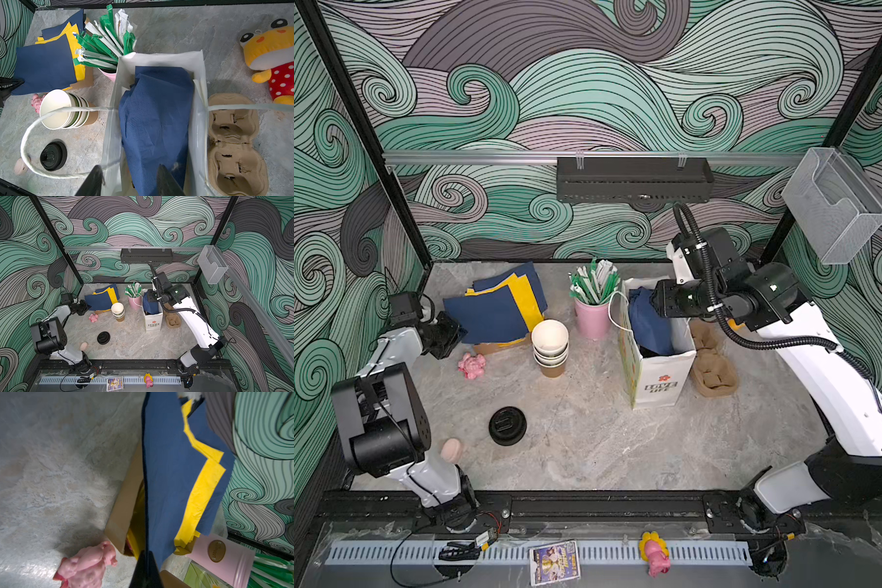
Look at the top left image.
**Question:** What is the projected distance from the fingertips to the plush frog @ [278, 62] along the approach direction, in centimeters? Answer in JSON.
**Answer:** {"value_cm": 24.9}

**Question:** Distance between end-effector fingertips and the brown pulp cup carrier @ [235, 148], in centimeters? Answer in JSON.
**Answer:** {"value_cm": 32.5}

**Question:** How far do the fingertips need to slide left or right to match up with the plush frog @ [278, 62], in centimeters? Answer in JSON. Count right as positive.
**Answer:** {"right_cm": 35.6}

